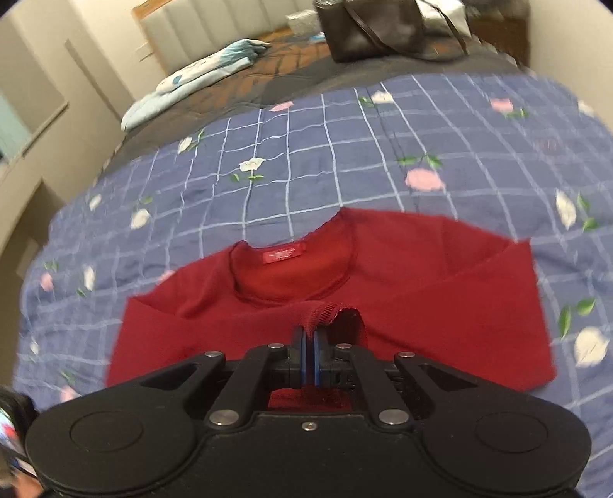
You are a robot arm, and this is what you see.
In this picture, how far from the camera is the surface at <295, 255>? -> Around 13.3 inches
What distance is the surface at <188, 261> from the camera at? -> Around 15.4 inches
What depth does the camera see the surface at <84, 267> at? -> Around 19.0 inches
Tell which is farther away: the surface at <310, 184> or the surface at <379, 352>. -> The surface at <310, 184>
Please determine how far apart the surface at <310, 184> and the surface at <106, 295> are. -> Around 15.7 inches
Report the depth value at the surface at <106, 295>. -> Around 16.5 inches
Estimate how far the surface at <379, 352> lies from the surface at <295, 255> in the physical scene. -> Around 5.9 inches
